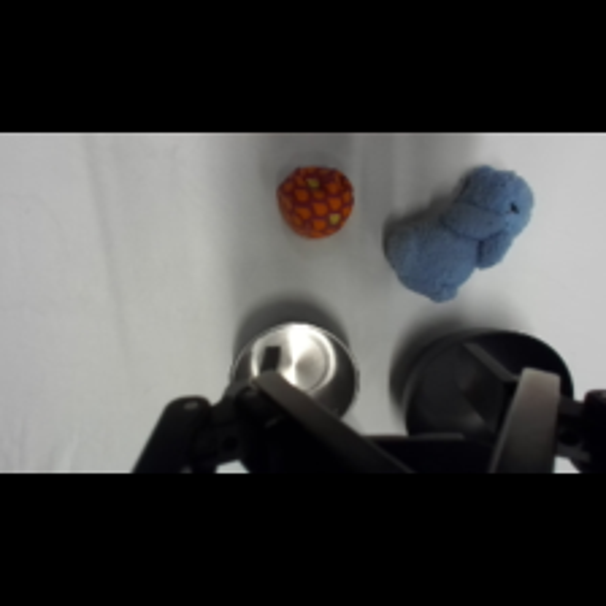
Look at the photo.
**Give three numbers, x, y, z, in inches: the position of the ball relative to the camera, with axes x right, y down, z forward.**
0.5, -3.7, 11.4

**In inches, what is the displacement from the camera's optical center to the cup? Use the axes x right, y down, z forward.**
-0.4, 2.5, 14.8

